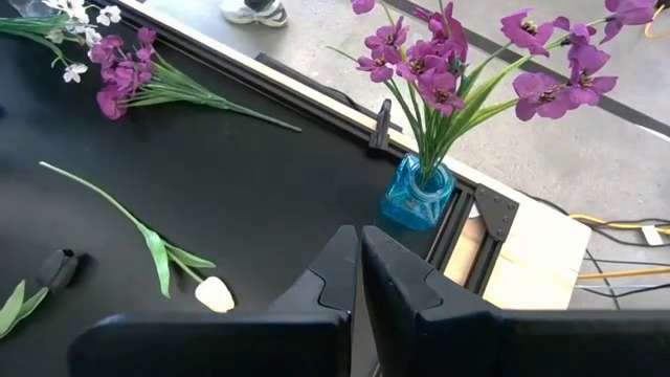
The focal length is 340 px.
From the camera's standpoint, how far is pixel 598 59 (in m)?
0.19

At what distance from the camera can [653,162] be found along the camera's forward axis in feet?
4.71

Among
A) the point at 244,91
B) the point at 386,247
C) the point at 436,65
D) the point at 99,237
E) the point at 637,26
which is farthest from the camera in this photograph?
the point at 637,26

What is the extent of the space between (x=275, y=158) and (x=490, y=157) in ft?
3.93

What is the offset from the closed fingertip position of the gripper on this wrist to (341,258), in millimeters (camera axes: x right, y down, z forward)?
(-8, -1, -29)

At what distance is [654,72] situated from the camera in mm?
1572

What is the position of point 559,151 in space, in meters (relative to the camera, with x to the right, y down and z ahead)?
(0.970, -0.145, 1.440)

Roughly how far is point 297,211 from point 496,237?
26.3 centimetres

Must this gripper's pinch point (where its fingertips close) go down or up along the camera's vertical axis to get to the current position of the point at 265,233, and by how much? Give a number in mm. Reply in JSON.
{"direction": "down", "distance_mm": 45}

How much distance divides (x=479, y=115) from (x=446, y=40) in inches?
2.41

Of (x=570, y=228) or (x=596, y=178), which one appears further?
(x=596, y=178)

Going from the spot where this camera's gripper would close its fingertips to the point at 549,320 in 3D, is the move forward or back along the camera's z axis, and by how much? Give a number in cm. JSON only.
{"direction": "back", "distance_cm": 7.4}

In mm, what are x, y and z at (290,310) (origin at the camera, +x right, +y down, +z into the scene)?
(-7, 21, 57)

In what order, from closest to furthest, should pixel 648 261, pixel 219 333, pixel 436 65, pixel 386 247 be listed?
pixel 219 333, pixel 386 247, pixel 436 65, pixel 648 261

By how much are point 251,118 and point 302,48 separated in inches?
46.13

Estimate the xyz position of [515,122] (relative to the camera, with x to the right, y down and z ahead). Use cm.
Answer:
(79.8, -27.6, 147.3)

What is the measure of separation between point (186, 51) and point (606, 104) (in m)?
1.77

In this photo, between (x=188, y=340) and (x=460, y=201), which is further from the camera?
(x=460, y=201)

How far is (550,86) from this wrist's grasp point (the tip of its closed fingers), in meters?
0.17

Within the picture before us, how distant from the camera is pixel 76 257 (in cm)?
42.0

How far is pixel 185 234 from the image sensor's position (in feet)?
1.47

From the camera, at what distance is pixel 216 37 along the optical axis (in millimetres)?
1551

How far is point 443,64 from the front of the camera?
22.9cm

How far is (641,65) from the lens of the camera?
1582 mm

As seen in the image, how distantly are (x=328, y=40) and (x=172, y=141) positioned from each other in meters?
1.26

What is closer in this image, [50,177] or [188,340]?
[188,340]

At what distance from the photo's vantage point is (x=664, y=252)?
1.32 m
